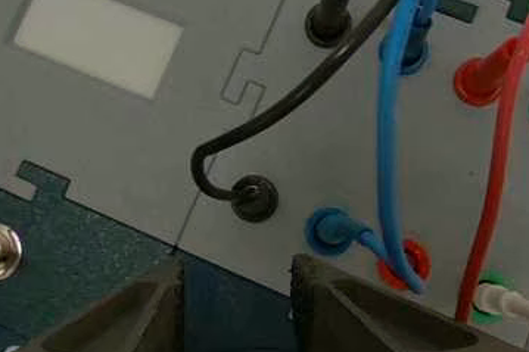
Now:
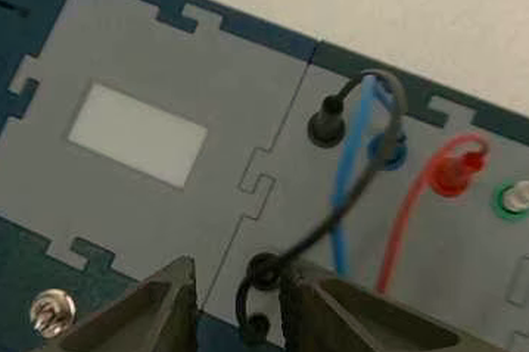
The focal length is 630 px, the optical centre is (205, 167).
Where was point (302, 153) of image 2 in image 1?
[298, 55]
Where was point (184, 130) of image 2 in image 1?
[155, 29]
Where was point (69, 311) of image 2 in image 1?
[14, 250]
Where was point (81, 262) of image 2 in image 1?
[30, 191]
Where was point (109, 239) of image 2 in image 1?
[64, 165]
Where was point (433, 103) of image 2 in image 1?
out of view
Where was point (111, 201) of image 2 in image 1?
[65, 116]
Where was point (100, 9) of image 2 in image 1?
out of view
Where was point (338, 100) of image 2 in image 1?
out of view
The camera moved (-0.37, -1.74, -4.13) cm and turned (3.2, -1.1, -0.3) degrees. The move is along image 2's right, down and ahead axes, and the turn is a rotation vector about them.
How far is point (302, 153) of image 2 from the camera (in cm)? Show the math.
Match in image 1: (298, 55)
Lens distortion: small
With the camera's turn undone = (298, 55) rotated by (-3.2, 1.1, 0.3) degrees = (310, 91)
Parallax in y = 91 - 153 = -62 px
Pixels from centre = 91 - 167 = -76 px
Depth = (focal length * move down - pixels from centre * move ahead) / parallax = (630 * (-1.74) - (-76) * (-4.13)) / (-62) = (-1096.2 - 313.88) / (-62) = -1410.08 / (-62) = 22.7 cm
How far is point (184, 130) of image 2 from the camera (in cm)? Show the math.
Match in image 1: (155, 29)
Lens distortion: small
With the camera's turn undone = (155, 29) rotated by (-3.2, 1.1, 0.3) degrees = (168, 65)
Parallax in y = 65 - 130 = -65 px
Pixels from centre = 65 - 167 = -102 px
Depth = (focal length * move down - pixels from centre * move ahead) / parallax = (630 * (-1.74) - (-102) * (-4.13)) / (-65) = (-1096.2 - 421.26) / (-65) = -1517.46 / (-65) = 23.3 cm
